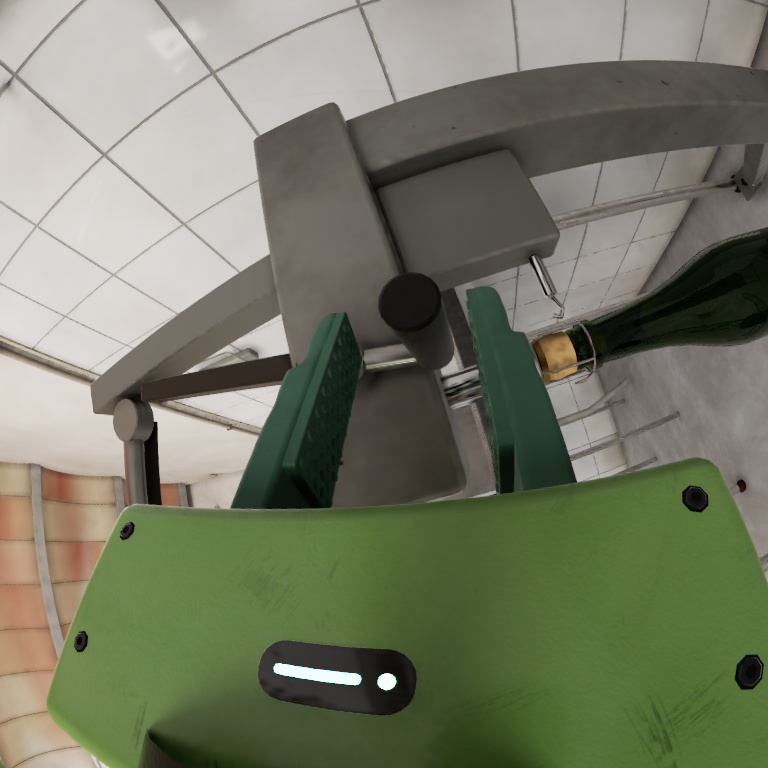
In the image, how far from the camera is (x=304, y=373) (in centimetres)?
10.5

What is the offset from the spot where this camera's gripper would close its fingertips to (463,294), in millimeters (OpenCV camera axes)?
(132, -132, 504)

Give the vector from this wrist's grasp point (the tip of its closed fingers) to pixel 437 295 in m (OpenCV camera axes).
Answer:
(0.005, 0.001, -0.033)

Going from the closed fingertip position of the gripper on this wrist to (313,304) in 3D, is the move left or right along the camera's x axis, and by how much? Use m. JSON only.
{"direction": "left", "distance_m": 0.053}

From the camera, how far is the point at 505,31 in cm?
34.6

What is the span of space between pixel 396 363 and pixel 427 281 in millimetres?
71

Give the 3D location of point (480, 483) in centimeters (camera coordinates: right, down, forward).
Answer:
(39.2, 40.4, 145.0)

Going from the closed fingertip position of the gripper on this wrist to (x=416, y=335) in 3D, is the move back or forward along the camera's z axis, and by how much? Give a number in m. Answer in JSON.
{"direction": "back", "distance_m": 0.027}

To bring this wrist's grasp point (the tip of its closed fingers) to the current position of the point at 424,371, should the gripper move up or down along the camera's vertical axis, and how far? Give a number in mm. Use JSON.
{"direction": "down", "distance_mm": 22}

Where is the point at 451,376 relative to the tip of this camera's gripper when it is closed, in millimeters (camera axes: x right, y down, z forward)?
(33, 23, 96)

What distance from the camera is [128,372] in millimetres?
300

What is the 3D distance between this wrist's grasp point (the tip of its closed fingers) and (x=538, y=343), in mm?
120

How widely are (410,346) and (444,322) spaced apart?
0.051 feet

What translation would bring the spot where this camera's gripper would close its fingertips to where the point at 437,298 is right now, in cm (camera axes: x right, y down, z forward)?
(0.5, 0.2, -3.3)

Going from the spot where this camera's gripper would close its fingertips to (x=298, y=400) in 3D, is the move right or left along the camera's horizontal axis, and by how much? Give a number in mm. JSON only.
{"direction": "left", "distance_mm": 33}

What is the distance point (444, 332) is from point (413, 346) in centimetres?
1.2

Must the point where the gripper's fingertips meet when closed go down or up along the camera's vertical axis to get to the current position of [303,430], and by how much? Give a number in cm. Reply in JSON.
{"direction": "down", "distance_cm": 3.9}

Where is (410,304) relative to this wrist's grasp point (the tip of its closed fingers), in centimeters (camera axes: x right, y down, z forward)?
(-0.3, 0.4, -3.1)

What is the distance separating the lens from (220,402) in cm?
135.9

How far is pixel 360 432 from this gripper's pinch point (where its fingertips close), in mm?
83
